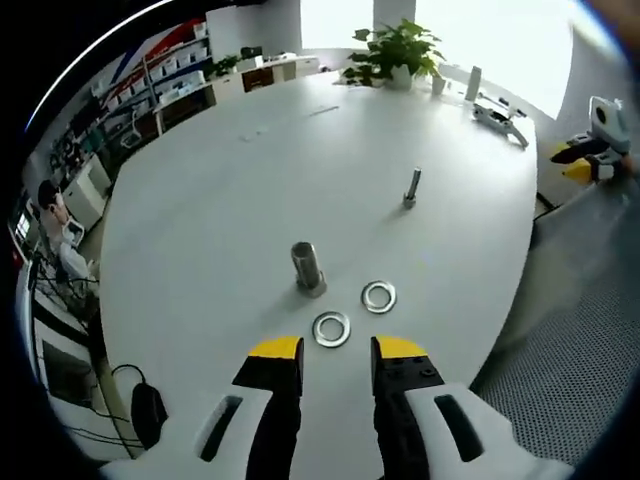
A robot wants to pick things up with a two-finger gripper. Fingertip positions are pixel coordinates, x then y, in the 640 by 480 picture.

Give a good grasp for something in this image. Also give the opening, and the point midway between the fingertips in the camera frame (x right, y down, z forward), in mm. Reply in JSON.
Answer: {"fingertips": [[288, 261], [327, 276]], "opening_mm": 40, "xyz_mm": [-24, 23, 188]}

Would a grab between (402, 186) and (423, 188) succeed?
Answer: Yes

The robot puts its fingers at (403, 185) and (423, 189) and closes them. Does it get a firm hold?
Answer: Yes

